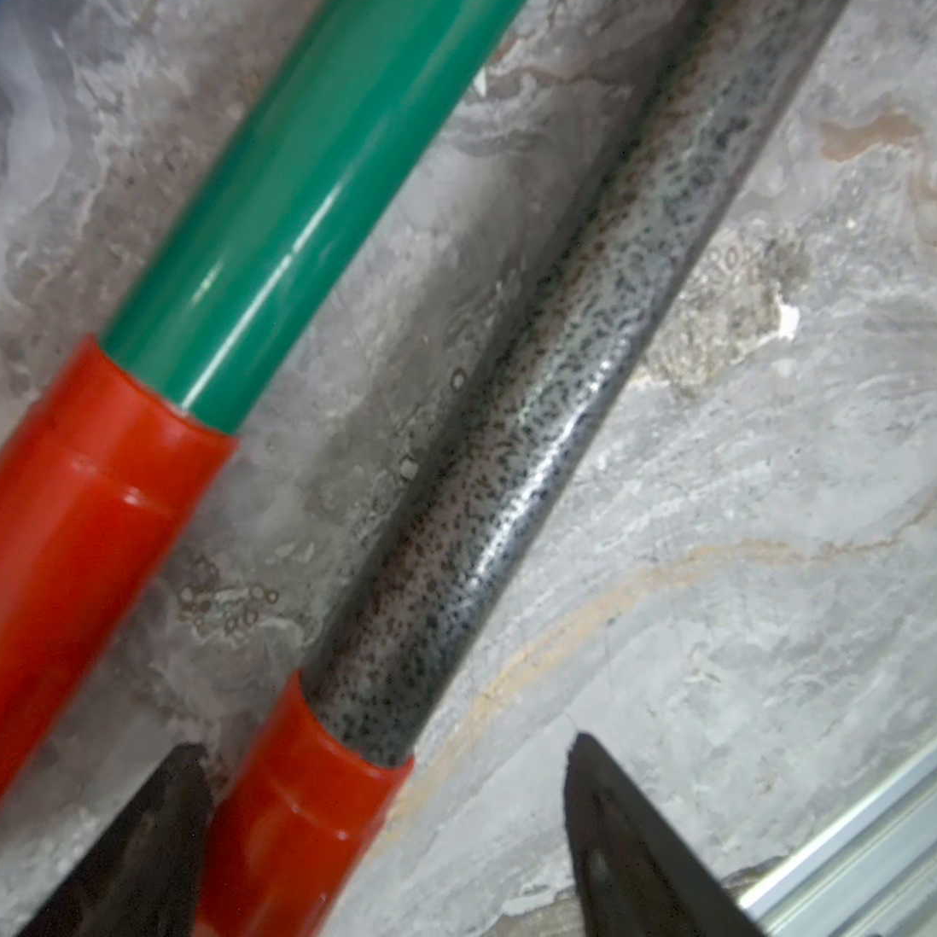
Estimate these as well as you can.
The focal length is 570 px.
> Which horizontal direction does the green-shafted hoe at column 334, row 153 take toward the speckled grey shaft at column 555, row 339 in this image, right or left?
right
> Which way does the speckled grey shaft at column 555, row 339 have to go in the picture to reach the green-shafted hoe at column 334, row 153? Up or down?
up
